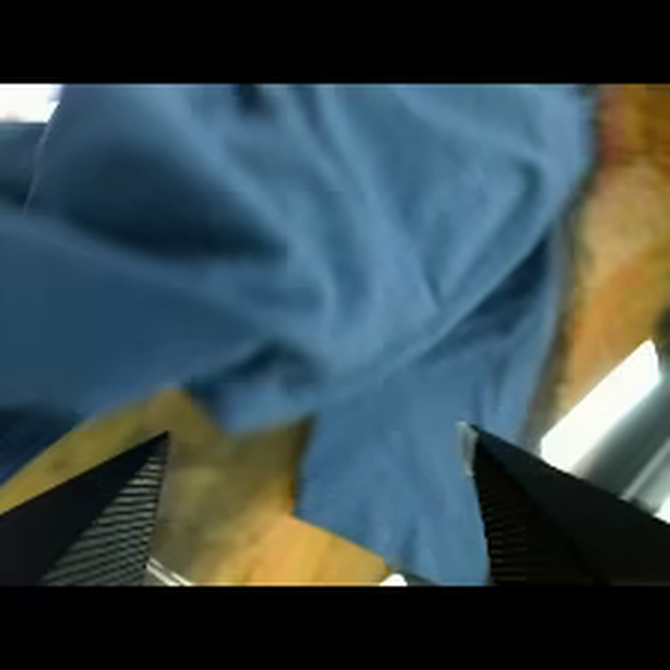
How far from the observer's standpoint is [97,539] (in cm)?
11.9

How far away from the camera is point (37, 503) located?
119 mm

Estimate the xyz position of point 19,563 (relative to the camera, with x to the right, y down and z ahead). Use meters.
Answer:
(-0.041, 0.030, 0.100)

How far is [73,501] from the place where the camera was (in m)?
0.123

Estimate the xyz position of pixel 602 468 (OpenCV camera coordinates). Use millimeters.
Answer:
(246, 103, 608)

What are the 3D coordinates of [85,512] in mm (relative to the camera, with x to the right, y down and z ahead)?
(-37, 27, 118)

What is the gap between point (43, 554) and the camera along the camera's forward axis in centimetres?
10.3

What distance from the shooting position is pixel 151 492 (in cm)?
14.5

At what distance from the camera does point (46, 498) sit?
0.400 ft

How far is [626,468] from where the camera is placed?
0.630m

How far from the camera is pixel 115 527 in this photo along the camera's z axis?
0.415ft

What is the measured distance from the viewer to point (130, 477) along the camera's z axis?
13.5cm
